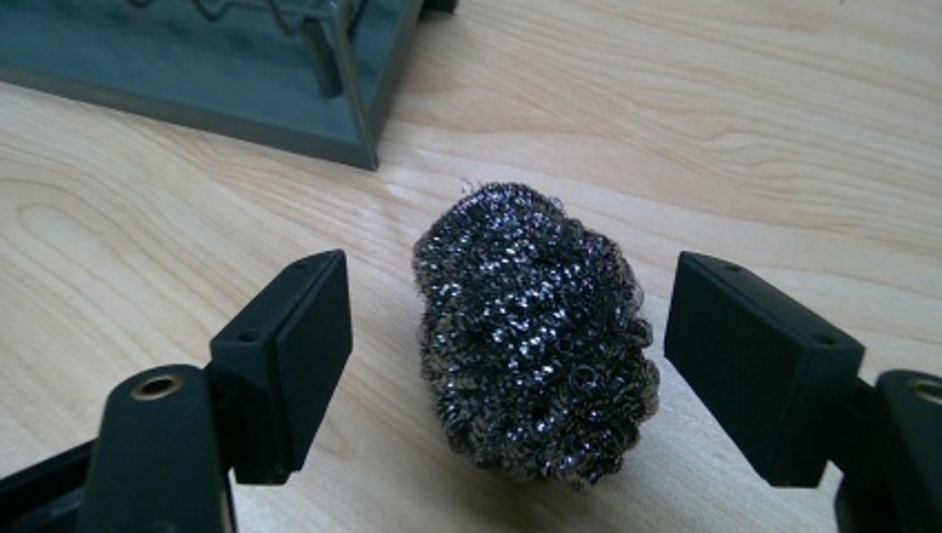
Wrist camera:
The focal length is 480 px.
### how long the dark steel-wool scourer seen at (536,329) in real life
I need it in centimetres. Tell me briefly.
Roughly 7 cm.

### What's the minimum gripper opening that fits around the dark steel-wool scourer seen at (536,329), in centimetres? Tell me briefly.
Around 5 cm, I'd say.

